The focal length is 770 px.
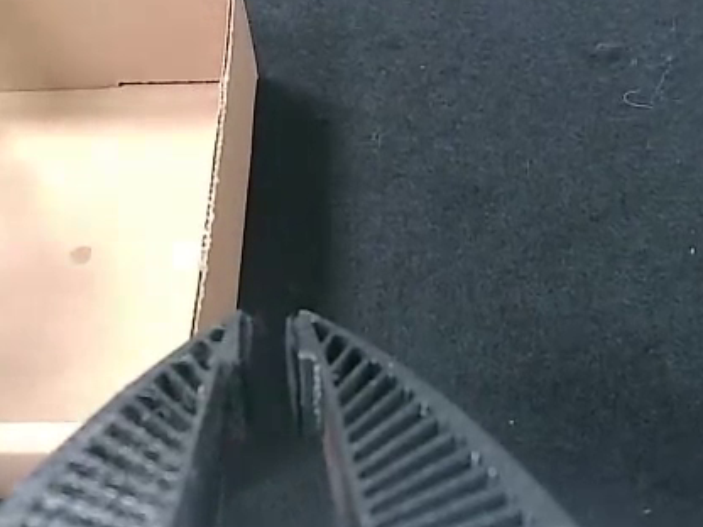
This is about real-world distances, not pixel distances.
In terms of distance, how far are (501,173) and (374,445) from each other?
154mm

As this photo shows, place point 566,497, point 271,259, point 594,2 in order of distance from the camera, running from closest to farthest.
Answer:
point 566,497 → point 271,259 → point 594,2

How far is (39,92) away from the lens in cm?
26.9

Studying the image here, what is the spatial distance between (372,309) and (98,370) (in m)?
0.08

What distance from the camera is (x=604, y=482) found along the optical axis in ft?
0.65

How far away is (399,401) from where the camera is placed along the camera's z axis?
11.5 centimetres

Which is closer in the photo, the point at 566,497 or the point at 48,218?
the point at 566,497

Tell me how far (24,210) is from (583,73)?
0.19 meters

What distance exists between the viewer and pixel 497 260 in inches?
8.98

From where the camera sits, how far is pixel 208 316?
0.17m

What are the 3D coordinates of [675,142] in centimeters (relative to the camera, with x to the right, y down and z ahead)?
(10.1, -3.8, 24.4)

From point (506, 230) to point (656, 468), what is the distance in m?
0.08

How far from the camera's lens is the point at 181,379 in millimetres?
118

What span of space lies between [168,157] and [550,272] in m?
0.13

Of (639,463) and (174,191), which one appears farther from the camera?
(174,191)

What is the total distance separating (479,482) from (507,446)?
0.359ft

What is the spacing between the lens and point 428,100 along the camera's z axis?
25.9 cm

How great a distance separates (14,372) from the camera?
0.719 ft

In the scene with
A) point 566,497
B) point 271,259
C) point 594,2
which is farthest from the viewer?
point 594,2

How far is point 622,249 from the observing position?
0.23 meters

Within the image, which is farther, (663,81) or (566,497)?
(663,81)

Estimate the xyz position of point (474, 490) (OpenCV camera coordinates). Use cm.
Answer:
(1.5, 2.8, 9.7)

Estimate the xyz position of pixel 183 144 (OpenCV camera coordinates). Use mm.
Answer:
(-56, -40, 253)
